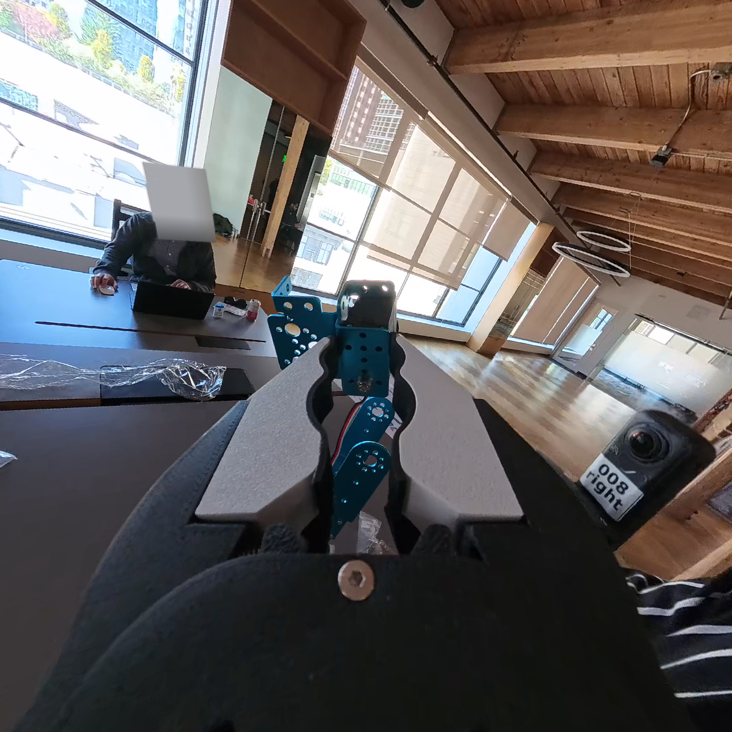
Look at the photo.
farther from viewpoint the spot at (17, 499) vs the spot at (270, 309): spot at (270, 309)
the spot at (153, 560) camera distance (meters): 0.06
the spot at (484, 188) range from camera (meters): 4.87
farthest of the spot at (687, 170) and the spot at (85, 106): spot at (687, 170)
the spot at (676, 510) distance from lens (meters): 3.51
